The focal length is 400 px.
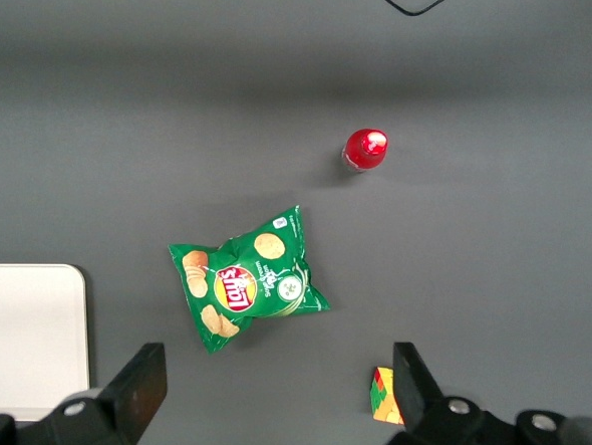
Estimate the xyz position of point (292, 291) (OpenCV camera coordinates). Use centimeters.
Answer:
(-0.5, 9.1, 52.5)

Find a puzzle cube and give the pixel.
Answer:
(387, 397)

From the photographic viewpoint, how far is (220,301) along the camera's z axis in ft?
1.727

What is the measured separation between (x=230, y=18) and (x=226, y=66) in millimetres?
68

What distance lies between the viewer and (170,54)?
22.91 inches

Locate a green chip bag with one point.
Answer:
(245, 288)

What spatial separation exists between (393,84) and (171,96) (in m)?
0.327

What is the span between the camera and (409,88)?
0.575 m

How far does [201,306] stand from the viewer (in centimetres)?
54.8

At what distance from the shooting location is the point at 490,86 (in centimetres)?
57.3

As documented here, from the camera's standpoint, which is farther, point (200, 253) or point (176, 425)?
point (176, 425)

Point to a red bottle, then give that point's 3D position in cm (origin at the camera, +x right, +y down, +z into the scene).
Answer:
(365, 149), at (8.1, -8.5, 45.8)

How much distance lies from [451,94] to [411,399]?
0.550m

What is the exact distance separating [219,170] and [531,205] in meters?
0.462

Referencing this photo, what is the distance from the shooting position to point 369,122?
0.579 metres

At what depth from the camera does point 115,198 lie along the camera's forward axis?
60.1 cm

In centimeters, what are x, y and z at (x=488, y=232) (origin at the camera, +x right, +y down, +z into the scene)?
(28.3, 1.5, 58.6)

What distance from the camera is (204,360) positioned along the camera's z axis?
2.027 feet
